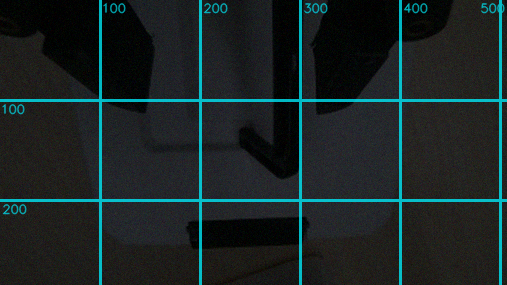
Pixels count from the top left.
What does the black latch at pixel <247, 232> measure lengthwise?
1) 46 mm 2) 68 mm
2
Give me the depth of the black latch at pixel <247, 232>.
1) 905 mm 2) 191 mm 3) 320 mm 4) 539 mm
2
